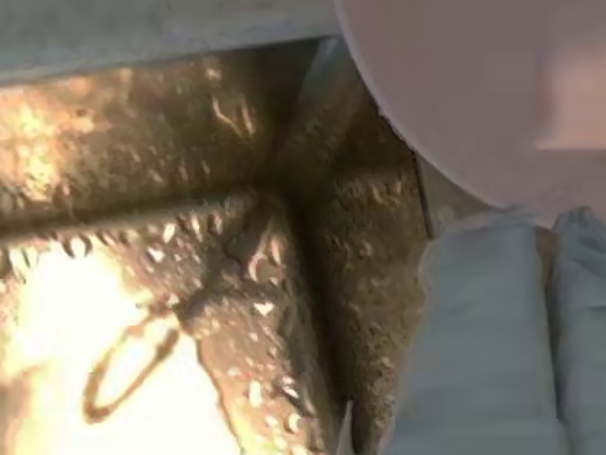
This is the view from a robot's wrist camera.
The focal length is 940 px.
Question: Guess how far the point at (268, 121) is from the lens. In millimeters, please. Return JSON.
Answer: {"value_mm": 350}

Question: In this picture, how far from the camera is the point at (250, 188) in millimeters? Return JSON.
Answer: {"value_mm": 475}

Question: the depth at the point at (237, 204) in millimeters? Return JSON.
Answer: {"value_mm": 479}

Question: Now find how far the point at (268, 121) is from the point at (23, 339). In millimeters, please. Return JSON.
Answer: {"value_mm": 190}

Question: Let me know the depth of the point at (144, 314). In millimeters, please. Return JSON.
Answer: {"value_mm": 472}

Question: How far does the point at (237, 204) sit from the point at (144, 314) in millimeters? Return JSON.
Answer: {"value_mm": 71}

